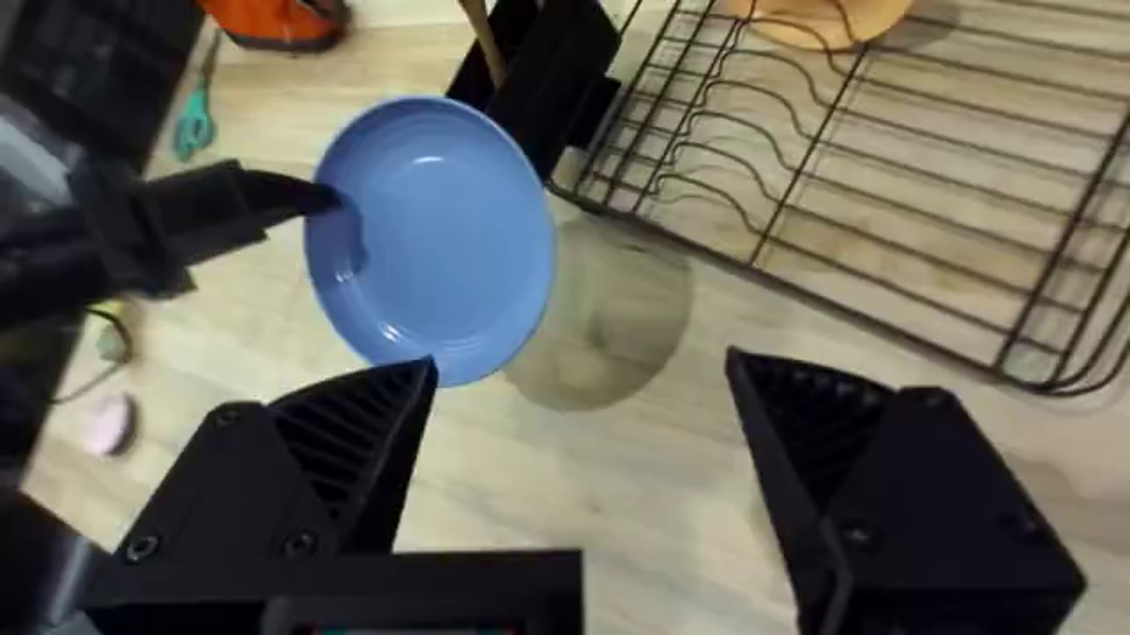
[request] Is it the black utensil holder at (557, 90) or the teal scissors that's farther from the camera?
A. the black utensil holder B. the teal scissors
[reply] B.
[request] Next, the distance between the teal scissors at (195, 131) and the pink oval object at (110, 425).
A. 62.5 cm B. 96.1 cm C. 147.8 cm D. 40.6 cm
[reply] D.
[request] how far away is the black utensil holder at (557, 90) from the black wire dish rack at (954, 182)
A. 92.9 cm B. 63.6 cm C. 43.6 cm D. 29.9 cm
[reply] D.
